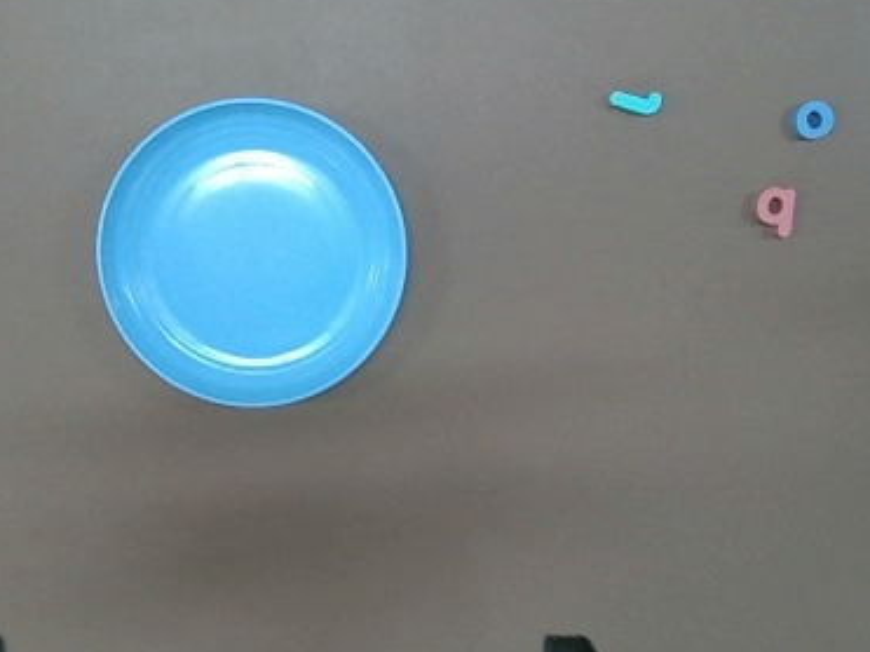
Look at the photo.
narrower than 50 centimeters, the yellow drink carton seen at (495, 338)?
I don't see any yellow drink carton in this image.
